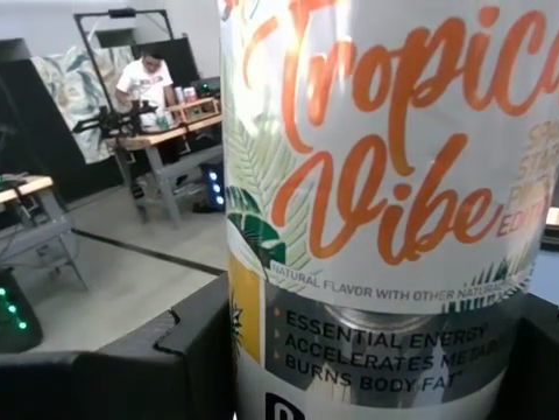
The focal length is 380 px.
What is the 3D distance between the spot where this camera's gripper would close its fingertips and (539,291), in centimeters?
66.9

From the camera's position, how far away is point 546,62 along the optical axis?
0.153 ft

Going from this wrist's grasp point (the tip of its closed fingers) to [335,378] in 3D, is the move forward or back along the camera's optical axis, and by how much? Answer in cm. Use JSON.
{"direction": "back", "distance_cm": 4.8}

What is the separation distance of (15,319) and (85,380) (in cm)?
259.2

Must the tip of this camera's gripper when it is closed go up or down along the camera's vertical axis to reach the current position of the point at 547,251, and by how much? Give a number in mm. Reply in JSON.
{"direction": "down", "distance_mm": 63}

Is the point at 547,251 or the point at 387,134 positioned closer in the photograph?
the point at 387,134

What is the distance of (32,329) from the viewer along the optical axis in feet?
7.158

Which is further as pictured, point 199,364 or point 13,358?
point 199,364

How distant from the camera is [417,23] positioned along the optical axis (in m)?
0.045

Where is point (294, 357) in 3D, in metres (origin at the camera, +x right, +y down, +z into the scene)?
(0.003, 0.024, 0.062)

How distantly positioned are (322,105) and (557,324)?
0.057 metres

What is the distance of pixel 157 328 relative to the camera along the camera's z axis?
0.228 feet

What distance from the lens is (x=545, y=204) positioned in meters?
0.056

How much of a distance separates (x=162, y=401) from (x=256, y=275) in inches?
0.89

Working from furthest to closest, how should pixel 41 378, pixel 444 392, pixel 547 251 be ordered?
pixel 547 251, pixel 444 392, pixel 41 378

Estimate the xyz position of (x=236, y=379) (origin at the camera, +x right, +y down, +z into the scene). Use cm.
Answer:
(-0.8, 3.4, 7.7)

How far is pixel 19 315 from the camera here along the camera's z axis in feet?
7.079

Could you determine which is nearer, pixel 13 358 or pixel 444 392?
pixel 13 358

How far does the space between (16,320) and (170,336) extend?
2572 mm

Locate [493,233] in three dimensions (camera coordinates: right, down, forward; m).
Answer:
(0.032, 0.004, 0.053)

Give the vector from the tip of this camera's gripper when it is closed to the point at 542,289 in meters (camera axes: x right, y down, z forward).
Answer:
(0.435, 0.119, 0.500)

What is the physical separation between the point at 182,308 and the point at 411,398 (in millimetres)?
46

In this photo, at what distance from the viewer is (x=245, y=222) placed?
64mm

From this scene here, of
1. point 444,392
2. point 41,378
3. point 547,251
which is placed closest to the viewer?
point 41,378

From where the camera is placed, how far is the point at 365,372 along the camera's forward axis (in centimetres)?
5.8

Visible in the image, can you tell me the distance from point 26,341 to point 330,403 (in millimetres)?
2617

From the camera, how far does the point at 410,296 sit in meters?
0.054
